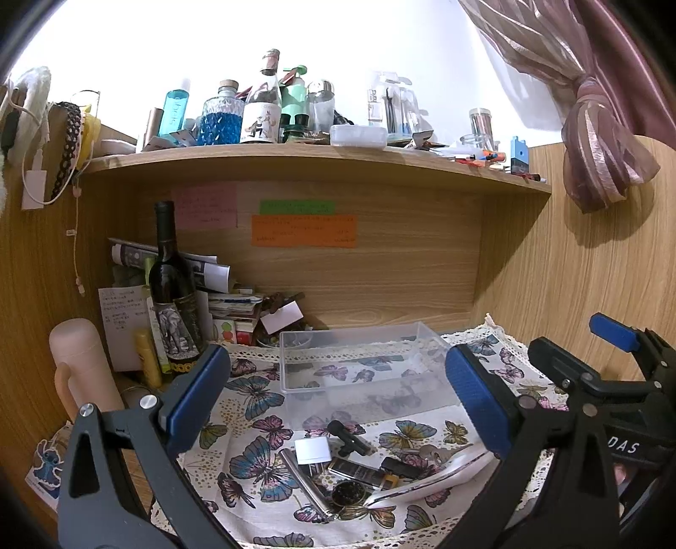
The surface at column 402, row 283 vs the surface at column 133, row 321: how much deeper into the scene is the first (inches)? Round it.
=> roughly 9 inches
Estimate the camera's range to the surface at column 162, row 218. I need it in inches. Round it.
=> roughly 11 inches
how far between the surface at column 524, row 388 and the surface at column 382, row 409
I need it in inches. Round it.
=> roughly 10 inches
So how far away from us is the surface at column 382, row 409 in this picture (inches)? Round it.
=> roughly 12 inches
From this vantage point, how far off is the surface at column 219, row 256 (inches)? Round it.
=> roughly 19 inches
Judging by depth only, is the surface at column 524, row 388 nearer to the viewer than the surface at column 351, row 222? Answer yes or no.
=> yes
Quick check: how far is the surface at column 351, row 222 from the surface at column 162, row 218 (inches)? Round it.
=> roughly 14 inches
